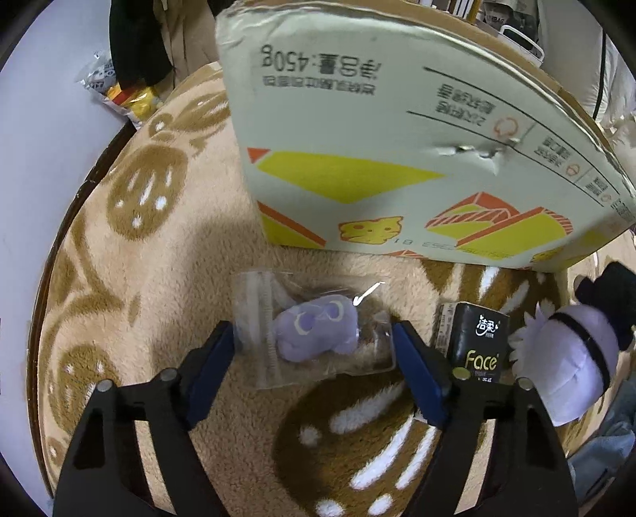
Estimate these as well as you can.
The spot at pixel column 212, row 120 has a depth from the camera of 18.9 cm.
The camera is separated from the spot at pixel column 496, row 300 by 13.2 cm.
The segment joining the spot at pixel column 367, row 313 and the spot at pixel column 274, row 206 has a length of 7.0 cm.
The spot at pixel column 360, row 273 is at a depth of 12.9 cm.
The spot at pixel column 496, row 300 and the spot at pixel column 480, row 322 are 5.1 cm apart.
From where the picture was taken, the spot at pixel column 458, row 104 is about 4.2 cm away.
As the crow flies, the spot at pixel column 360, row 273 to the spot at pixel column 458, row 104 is 9.8 cm.
